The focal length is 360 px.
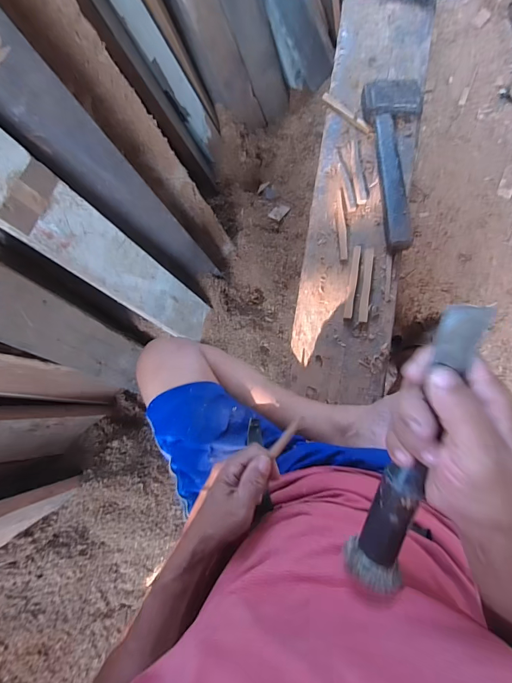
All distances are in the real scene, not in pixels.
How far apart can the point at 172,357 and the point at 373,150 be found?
544mm

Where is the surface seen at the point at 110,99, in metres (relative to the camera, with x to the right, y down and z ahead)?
(-0.297, -0.493, 0.725)

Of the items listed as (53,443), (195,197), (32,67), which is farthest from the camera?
(195,197)

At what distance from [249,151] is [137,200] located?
1.873 feet

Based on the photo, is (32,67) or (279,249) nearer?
(32,67)

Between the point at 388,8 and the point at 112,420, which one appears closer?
the point at 388,8

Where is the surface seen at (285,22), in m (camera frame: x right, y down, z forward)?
(0.090, -0.985, 1.098)

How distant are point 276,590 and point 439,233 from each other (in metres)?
1.271

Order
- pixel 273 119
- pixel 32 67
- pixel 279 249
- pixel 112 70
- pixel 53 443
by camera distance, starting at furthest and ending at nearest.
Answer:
pixel 273 119 > pixel 279 249 > pixel 53 443 > pixel 112 70 > pixel 32 67

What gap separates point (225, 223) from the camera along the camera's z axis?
1.233 meters

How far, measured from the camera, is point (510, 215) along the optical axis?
120.2cm

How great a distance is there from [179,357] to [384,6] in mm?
818

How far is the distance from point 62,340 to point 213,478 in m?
0.522

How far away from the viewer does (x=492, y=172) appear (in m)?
1.225

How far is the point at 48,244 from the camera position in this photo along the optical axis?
0.659 m

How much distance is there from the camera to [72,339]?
0.766 meters

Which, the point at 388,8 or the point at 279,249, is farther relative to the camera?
the point at 279,249

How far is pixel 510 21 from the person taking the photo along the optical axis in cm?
120.8

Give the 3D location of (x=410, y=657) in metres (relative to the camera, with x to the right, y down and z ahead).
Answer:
(0.102, 0.208, 0.235)

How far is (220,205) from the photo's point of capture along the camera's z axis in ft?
3.911

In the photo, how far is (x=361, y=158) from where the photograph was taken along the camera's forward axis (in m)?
0.688

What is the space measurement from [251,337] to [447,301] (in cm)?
68.1

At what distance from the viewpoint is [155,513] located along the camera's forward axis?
0.918 meters
